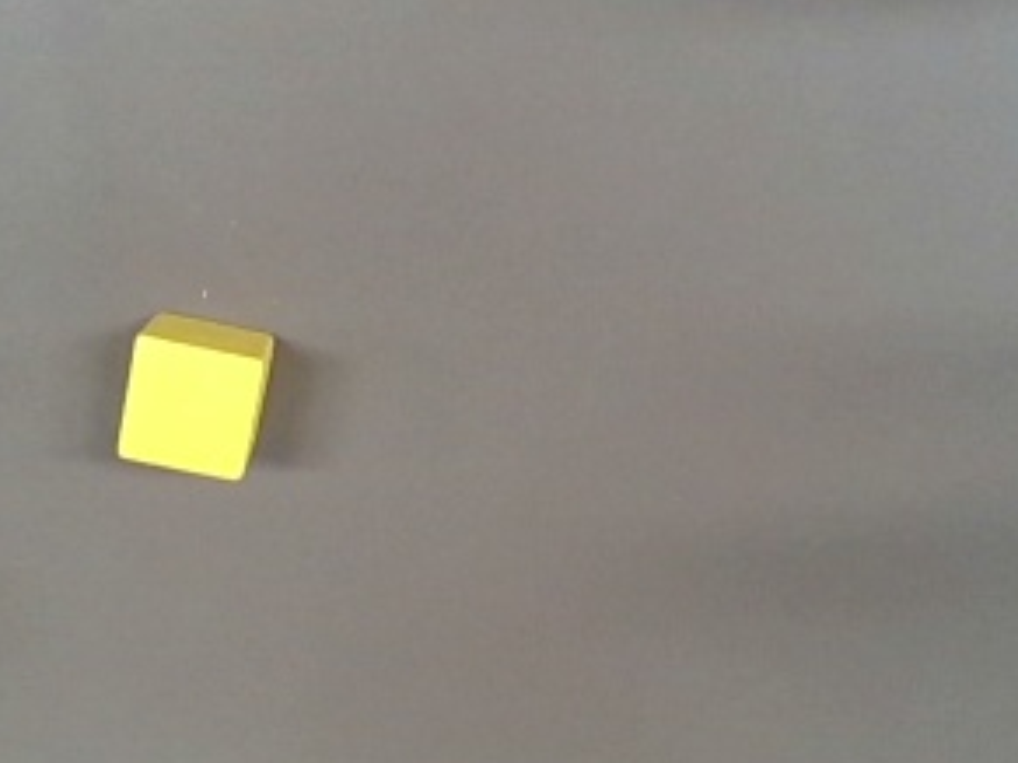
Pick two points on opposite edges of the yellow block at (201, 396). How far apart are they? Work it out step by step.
Real size ≈ 5.0 cm
Edges: (130, 382), (260, 408)
Apparent size = √((260 − 130)² + (408 − 382)²) = 133 px
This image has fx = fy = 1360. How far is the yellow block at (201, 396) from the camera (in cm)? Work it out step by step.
Distance from the camera = focal length × real size / apparent size = 1360 × 5.0 / 133 = 51.1 cm
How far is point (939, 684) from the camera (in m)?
0.601
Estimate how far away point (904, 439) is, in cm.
57.4
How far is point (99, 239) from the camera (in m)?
0.550
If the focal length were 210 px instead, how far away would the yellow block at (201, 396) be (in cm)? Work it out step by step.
Distance from the camera = focal length × real size / apparent size = 210 × 5.0 / 133 = 7.9 cm
